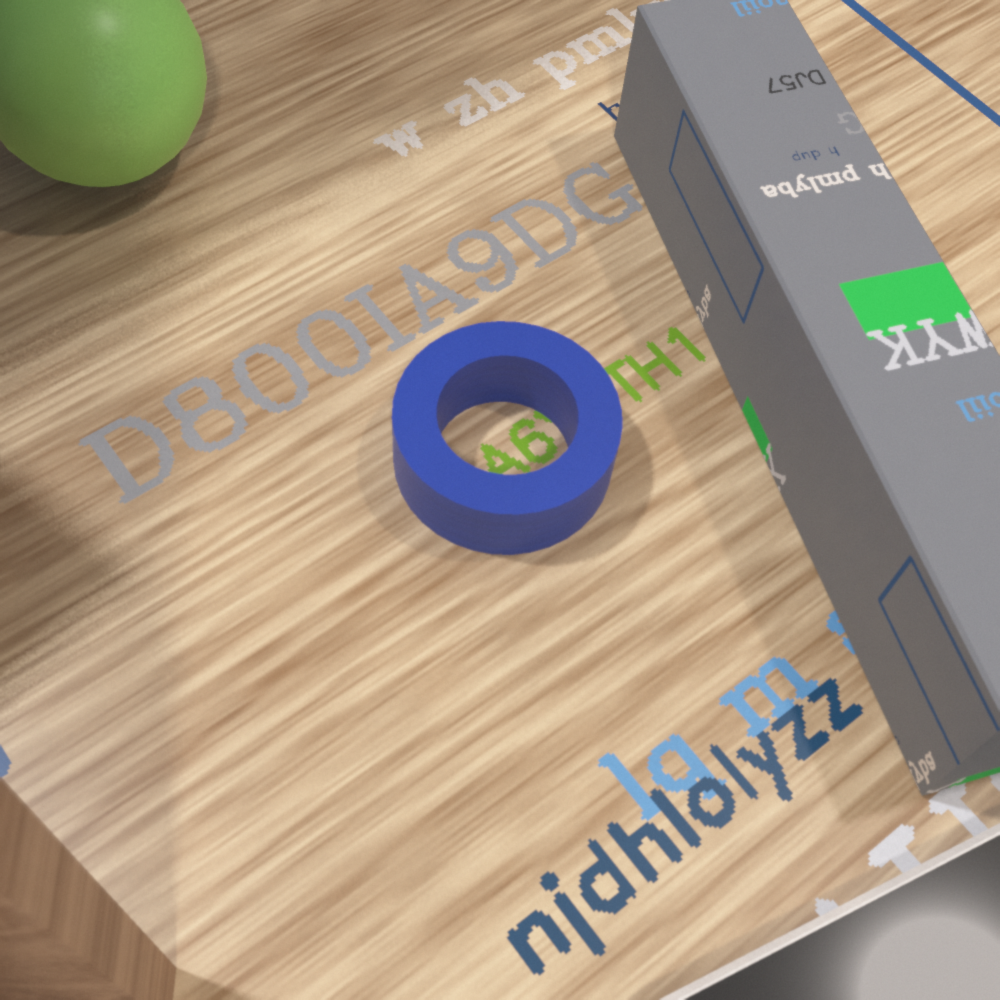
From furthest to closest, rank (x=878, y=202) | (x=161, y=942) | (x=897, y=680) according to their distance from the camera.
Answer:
(x=878, y=202), (x=897, y=680), (x=161, y=942)

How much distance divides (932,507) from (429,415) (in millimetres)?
108

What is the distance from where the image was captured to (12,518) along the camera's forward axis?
0.286 meters

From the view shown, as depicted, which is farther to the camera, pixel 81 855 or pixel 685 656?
pixel 685 656

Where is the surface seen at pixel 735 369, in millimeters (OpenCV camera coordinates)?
(57, -32, 310)

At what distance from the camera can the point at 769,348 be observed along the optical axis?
0.945 ft

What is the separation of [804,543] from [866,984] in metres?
0.098

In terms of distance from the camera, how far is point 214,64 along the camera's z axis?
36.1cm

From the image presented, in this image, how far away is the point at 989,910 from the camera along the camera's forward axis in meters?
0.247

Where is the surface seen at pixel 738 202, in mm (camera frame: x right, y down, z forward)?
(54, -67, 286)

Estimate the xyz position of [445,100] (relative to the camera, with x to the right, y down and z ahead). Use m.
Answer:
(-0.015, -0.113, 0.360)

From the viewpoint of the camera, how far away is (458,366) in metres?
0.291

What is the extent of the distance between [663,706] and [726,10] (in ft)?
0.569

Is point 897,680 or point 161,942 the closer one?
point 161,942

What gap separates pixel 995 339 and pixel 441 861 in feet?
0.638

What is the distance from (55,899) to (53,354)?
179 mm

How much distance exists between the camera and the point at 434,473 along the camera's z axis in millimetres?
276

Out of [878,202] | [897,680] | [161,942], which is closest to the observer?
[161,942]

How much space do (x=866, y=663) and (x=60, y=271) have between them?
217 millimetres

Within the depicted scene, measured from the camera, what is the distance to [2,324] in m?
0.313

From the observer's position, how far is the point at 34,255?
32.4 cm

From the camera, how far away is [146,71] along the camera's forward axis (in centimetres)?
29.9
